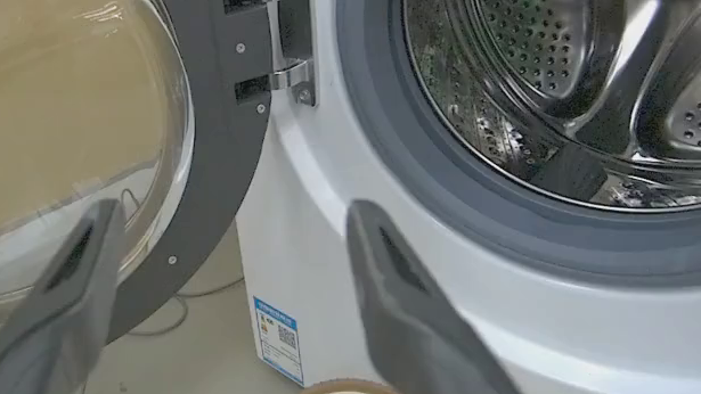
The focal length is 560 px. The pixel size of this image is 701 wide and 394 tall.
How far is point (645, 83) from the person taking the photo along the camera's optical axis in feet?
2.356

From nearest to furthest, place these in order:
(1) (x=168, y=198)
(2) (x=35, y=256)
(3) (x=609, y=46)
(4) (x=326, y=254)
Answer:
(2) (x=35, y=256) → (1) (x=168, y=198) → (4) (x=326, y=254) → (3) (x=609, y=46)

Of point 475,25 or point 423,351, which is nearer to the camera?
point 423,351

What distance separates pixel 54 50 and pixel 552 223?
1.248ft

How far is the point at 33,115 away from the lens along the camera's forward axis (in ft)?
1.143

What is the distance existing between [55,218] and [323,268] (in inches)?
10.88

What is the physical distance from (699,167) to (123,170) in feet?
2.125

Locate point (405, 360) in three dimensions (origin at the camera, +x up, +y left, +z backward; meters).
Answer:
(-0.024, -0.008, -0.086)

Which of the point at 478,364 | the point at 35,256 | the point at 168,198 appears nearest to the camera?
the point at 478,364

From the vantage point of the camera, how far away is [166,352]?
2.619 ft

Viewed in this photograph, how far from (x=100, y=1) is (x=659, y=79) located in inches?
24.52

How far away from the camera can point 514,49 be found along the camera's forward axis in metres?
0.786

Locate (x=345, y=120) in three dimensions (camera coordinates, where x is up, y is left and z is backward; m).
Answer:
(0.067, 0.005, -0.496)

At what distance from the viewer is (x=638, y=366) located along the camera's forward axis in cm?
43.8

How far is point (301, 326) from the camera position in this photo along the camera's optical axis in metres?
0.643

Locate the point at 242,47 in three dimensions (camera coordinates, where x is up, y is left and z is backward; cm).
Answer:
(11.8, 8.4, -43.2)

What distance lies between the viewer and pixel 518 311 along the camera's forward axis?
479mm

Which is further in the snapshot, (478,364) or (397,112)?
(397,112)

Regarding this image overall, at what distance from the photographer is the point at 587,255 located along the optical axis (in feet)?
1.405

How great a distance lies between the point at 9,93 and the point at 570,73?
65.4 cm

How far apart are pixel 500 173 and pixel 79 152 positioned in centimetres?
35.4

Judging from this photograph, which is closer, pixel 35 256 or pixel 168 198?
pixel 35 256

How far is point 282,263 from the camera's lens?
0.618 metres
